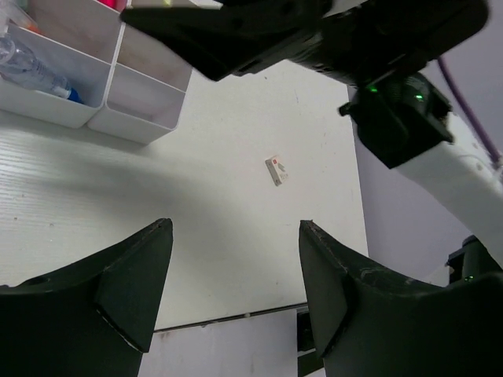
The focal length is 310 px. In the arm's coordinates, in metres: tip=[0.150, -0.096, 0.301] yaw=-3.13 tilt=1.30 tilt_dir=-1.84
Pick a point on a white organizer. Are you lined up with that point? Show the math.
White organizer: pixel (130, 80)
Spot straight below the gripper: (59, 258)
Offset right in the picture ≈ 0.021 m
Offset up in the picture ≈ 0.209 m
Picture right, in the arm's axes = (cos(yaw), sin(yaw)) = (cos(-3.13), sin(-3.13)) = (-1.000, -0.012)
Picture up, in the arm's axes = (-sin(yaw), cos(yaw)) = (0.012, -1.000)
Move = offset right × picture right + offset up × picture up = 0.021 × (-1.000, -0.012) + 0.209 × (0.012, -1.000) = (-0.018, -0.209) m
New position = tip + move = (0.150, -0.096) + (-0.018, -0.209) = (0.132, -0.305) m
Length of the move = √((-0.018)² + (-0.209)²) = 0.210 m
Lined up (within 0.02 m)? 0.210 ≥ 0.02, so no
